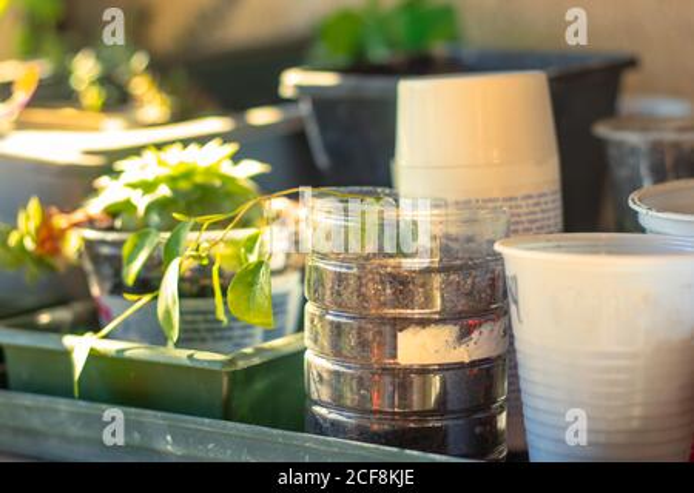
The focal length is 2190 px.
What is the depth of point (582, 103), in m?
1.212
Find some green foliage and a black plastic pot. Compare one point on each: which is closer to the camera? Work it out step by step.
Green foliage: at (176, 185), depth ≈ 100.0 cm
Black plastic pot: at (373, 111), depth ≈ 123.0 cm
Compare the depths: 100.0 < 123.0
Closer: green foliage
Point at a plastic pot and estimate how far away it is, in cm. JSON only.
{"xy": [190, 299], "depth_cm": 99.1}
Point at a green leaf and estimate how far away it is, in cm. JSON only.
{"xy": [170, 302], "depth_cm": 90.6}
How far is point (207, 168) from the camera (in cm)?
100.8
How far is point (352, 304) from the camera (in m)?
0.866
